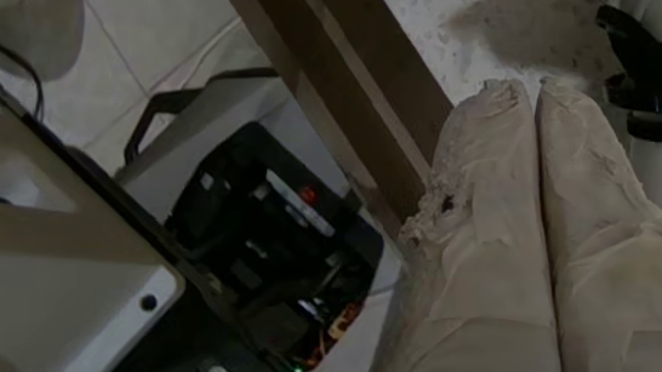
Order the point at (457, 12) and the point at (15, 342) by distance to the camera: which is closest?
The point at (457, 12).
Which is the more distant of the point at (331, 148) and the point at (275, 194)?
The point at (275, 194).
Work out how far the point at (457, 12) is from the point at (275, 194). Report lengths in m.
About 0.858 meters.
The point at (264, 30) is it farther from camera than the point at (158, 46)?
Nope.
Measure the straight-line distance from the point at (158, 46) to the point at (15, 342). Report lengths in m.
About 1.075 meters.
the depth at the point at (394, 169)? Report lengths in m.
About 0.820 meters.
